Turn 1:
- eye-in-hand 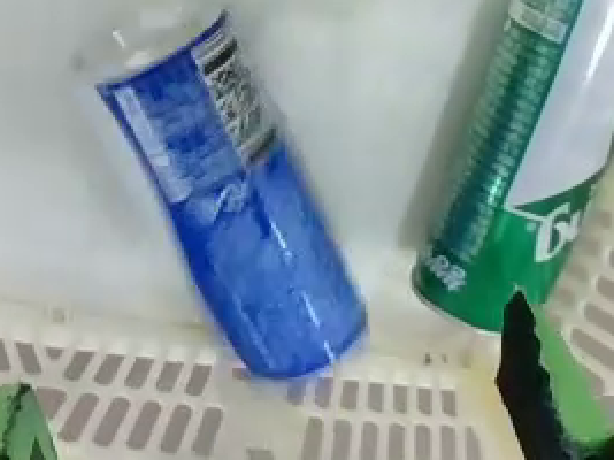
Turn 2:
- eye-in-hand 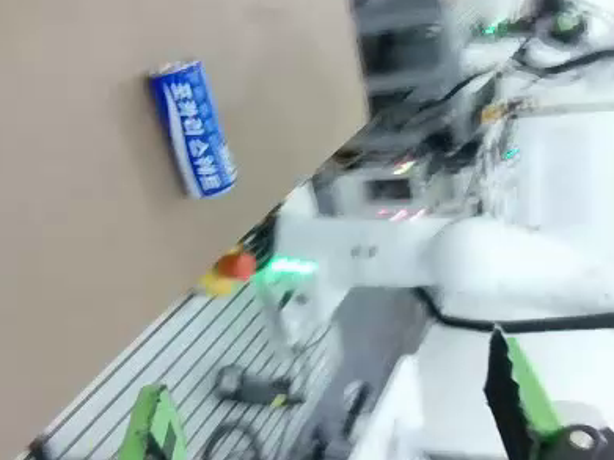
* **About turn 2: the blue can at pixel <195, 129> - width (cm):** 5.1
